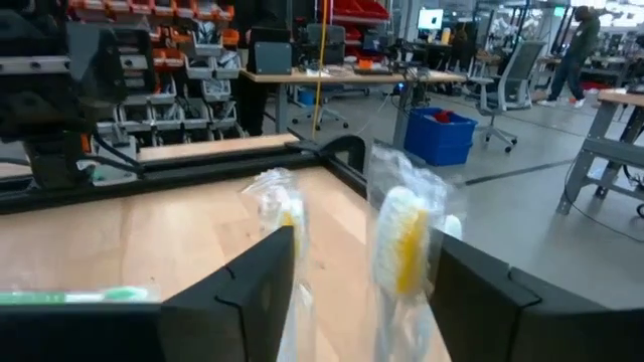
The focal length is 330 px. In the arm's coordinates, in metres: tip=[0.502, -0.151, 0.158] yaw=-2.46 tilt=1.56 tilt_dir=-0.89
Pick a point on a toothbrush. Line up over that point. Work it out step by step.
Toothbrush: pixel (398, 262)
Where the gripper would land: below the picture
Offset right in the picture ≈ 0.014 m
Offset up in the picture ≈ -0.007 m, after correcting for the viewing angle (in raw pixels, the point is above the landing spot)
Picture right, in the arm's axes = (cos(yaw), sin(yaw)) = (cos(-2.46), sin(-2.46)) = (-0.777, -0.630)
Picture up, in the arm's axes = (-sin(yaw), cos(yaw)) = (0.630, -0.777)
Move = offset right × picture right + offset up × picture up = 0.014 × (-0.777, -0.630) + (-0.007) × (0.630, -0.777) = (-0.015, -0.003) m
Goal = tip + move = (0.502, -0.151) + (-0.015, -0.003) = (0.487, -0.154) m
Distance to move = √((-0.015)² + (-0.003)²) = 0.015 m
Lined up before moving (within 0.02 m)? 0.015 < 0.02, so yes
